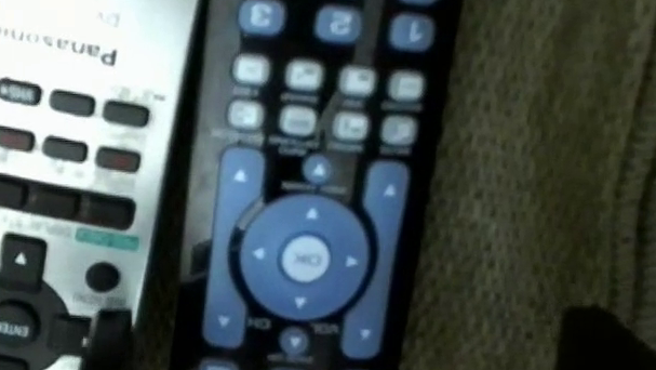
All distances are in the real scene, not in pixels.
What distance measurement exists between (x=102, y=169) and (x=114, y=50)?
0.077ft

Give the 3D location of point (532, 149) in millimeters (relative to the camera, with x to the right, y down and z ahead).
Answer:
(45, -8, 189)

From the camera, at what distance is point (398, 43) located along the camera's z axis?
0.154 meters

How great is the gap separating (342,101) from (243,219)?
0.097 ft

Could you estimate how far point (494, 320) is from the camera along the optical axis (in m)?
0.195

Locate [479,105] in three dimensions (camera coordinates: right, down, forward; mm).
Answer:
(32, -17, 184)

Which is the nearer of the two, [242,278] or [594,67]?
[242,278]

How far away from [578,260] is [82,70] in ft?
0.391

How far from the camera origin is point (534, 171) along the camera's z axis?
0.190 m

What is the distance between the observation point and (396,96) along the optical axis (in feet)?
0.513

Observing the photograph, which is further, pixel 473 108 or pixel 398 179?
pixel 473 108

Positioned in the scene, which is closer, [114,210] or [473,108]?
[114,210]

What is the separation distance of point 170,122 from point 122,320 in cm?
4.0

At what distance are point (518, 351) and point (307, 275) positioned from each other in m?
0.066

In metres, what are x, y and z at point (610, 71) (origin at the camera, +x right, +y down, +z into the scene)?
(0.060, -0.024, 0.186)

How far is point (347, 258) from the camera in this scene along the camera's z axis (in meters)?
0.159

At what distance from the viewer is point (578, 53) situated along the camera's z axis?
0.608 ft

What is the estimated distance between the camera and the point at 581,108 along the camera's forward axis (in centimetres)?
18.8

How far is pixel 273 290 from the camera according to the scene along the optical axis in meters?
0.158

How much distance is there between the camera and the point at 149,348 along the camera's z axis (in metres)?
0.178
